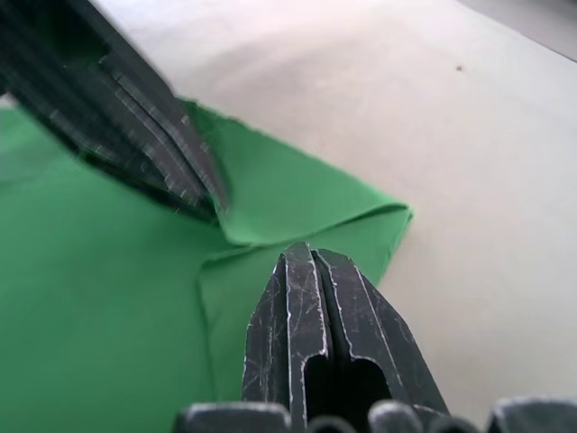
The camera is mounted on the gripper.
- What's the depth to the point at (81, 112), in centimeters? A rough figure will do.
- 10 centimeters
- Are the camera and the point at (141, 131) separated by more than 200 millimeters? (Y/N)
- N
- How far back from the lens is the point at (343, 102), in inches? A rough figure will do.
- 6 inches
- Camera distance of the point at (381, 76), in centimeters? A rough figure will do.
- 17 centimeters
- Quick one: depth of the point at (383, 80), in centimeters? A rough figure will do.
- 17 centimeters
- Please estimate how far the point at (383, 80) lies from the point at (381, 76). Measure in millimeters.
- 4 millimeters
